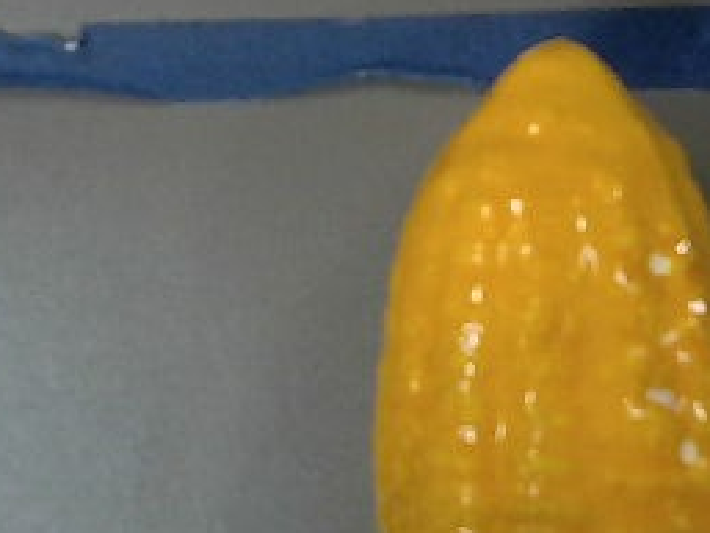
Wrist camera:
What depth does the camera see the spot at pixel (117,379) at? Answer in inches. Approx. 7.2 inches.
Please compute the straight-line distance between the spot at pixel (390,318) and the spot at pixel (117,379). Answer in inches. Approx. 2.2 inches.
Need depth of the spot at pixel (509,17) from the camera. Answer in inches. Approx. 6.7 inches.
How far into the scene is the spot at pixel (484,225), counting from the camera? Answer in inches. Approx. 5.3 inches.
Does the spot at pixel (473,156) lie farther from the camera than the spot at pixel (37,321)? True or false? False.
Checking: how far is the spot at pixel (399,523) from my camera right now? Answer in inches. Approx. 5.4 inches.
